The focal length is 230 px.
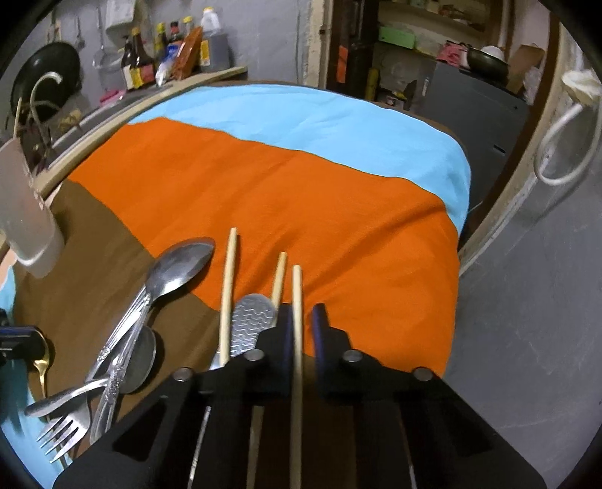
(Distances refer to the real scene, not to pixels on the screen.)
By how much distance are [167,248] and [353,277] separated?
12.2 centimetres

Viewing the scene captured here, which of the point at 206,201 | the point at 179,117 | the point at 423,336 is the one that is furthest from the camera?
the point at 179,117

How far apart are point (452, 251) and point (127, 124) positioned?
0.503 m

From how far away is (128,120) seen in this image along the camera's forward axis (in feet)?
1.108

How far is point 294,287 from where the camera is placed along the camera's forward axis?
0.414ft

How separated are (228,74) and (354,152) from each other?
613 millimetres

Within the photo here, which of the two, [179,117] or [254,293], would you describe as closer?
[254,293]

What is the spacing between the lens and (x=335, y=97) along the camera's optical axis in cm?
26.0

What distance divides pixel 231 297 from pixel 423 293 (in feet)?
0.378

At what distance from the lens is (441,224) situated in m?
0.166

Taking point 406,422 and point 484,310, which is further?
point 484,310

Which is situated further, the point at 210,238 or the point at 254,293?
the point at 210,238

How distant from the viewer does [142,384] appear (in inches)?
3.27

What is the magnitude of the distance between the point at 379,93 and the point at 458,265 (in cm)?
172.5

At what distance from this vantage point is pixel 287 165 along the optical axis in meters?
0.193

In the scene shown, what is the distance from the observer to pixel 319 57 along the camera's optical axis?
0.489 metres

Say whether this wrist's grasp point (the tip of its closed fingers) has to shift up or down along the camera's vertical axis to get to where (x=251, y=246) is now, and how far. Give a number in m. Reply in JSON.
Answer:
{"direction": "up", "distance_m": 0.039}

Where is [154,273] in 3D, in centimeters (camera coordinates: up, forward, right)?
(-1.3, 11.9, -8.7)

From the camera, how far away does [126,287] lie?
0.385 ft

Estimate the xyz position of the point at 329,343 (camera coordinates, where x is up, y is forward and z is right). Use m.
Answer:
(-0.037, 0.088, 0.012)

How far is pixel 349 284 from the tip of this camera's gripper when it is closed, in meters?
0.033

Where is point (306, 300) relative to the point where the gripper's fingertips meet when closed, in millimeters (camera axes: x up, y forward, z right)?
(9, -2, 3)

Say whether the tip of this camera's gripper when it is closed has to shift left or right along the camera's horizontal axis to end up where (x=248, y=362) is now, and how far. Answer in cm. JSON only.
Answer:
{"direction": "left", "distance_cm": 1.9}

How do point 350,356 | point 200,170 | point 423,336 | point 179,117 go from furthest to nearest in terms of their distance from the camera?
point 179,117, point 200,170, point 423,336, point 350,356

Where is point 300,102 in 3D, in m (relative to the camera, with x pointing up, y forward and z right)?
(0.194, 0.257, 0.002)

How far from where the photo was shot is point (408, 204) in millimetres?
162

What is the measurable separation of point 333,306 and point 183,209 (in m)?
0.129
